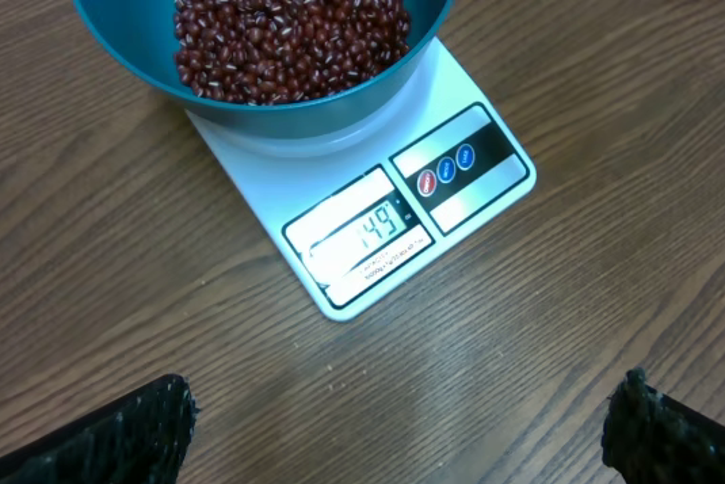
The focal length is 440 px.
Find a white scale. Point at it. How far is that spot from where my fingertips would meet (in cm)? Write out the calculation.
Where the fingertips would meet: at (403, 401), depth ≈ 9.5 cm
White scale: at (369, 195), depth ≈ 24.9 cm
Forward = object depth − fingertip depth = 24.9 − 9.5 = 15.4 cm
Right of the fingertips ≈ -2.1 cm
Down from the fingertips ≈ -6.2 cm
Distance = √(forward² + right² + down²) = √(15.4² + (-2.1)² + (-6.2)²) = 16.7 cm
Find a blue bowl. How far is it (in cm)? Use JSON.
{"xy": [130, 25], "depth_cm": 20.4}
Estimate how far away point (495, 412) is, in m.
0.246
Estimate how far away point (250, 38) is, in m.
0.222
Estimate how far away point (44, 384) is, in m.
0.232
